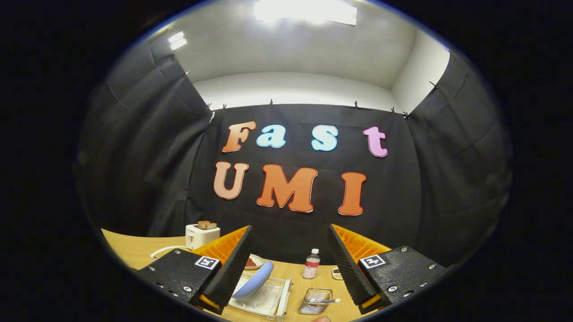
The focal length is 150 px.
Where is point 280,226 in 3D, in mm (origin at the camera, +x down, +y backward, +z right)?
(386, -768, -60)

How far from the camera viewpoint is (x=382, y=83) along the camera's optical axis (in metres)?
1.753

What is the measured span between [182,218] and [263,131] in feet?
3.330

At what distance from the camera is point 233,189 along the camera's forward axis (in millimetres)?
905

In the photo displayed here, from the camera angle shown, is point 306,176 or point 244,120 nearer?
point 306,176

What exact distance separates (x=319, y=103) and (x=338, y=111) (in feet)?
0.620

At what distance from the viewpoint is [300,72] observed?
1.902 metres

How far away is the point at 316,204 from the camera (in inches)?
31.13

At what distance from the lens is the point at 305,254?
67.6 centimetres

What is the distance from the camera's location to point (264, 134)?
41.03 inches

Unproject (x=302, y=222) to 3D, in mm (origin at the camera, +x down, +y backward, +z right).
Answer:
(355, -761, 63)

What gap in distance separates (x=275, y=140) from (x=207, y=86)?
2263mm

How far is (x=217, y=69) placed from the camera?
1.746 m

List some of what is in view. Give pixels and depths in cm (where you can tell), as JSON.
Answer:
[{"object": "blue plate", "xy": [255, 280]}, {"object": "white dish rack", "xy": [273, 302]}, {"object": "water bottle", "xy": [311, 263]}, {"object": "wooden desk", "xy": [134, 250]}, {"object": "toaster", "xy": [202, 235], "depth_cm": 51.6}, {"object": "wire basket", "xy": [313, 308]}]

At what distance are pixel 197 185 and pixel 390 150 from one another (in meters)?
1.449

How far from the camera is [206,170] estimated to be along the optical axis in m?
1.004

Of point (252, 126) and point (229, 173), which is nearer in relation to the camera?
point (229, 173)

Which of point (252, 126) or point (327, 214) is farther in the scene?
point (252, 126)
